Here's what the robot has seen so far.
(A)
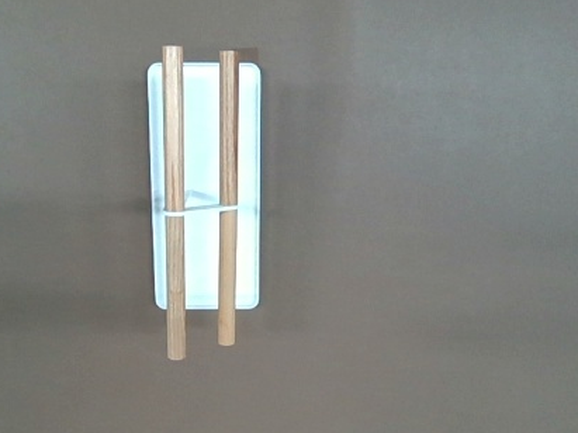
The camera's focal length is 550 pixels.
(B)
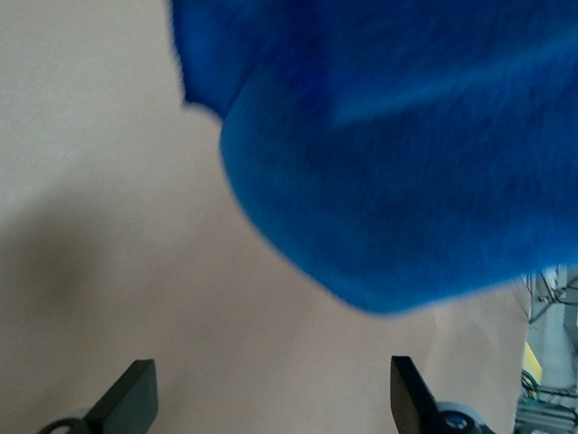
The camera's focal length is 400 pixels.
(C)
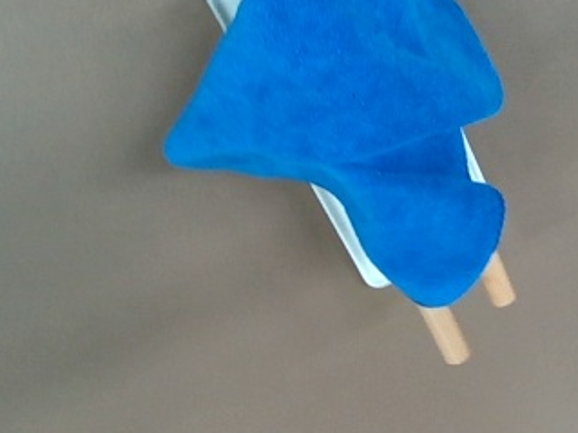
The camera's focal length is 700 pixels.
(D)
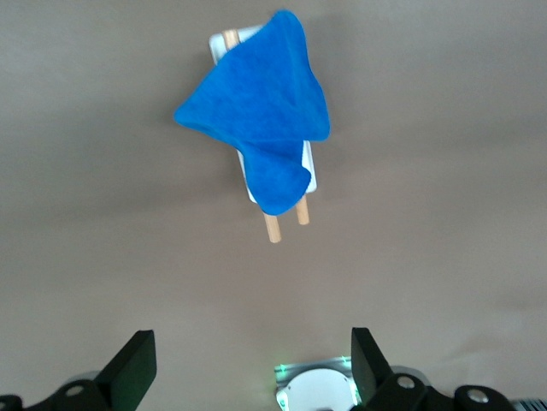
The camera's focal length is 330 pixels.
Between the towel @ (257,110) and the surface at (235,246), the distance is 0.292 m.
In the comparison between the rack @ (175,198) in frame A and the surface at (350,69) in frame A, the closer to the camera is the rack @ (175,198) in frame A.
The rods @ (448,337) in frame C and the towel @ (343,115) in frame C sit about 0.141 m from each other.
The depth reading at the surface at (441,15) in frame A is 0.539 m.
